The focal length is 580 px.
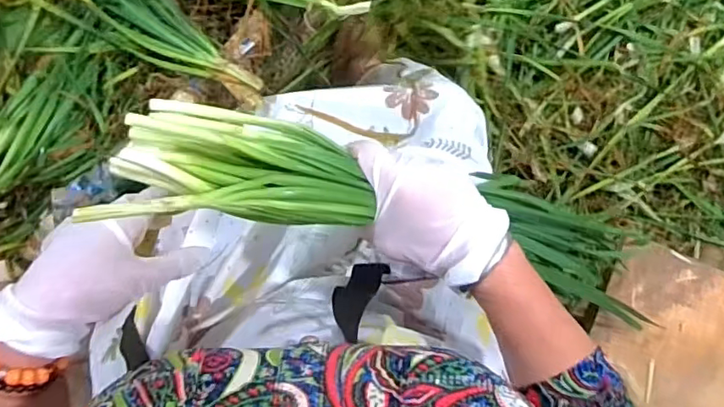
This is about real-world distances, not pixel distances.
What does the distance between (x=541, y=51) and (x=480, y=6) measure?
0.133 m

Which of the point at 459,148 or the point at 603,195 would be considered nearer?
the point at 459,148

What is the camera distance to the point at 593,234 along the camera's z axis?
530mm

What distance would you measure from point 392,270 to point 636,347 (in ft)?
0.899

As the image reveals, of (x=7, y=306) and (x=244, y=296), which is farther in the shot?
(x=244, y=296)

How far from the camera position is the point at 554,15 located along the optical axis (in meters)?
1.014

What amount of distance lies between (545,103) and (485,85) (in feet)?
0.370

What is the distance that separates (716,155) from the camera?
102.4cm

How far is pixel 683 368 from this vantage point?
61.4cm

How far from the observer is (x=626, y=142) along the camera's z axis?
99.8 centimetres

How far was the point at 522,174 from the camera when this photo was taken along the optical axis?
1.010 meters

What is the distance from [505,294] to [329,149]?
155 mm

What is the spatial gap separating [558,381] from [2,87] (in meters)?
0.745

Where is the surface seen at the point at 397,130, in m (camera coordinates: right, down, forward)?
(0.039, -0.080, 0.634)

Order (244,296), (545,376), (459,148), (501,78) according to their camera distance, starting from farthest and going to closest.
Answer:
(501,78)
(459,148)
(244,296)
(545,376)

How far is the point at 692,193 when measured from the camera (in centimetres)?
104.7

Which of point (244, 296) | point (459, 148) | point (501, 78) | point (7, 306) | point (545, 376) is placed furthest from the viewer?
point (501, 78)

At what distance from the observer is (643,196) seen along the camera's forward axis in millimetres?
1013

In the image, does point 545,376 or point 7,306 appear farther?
point 545,376

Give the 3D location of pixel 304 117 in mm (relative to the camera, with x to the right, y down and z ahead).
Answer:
(-62, -93, 628)

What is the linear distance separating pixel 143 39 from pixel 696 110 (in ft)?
2.926

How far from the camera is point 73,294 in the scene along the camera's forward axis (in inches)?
14.61

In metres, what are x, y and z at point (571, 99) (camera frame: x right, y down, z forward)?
(0.361, -0.180, 1.004)
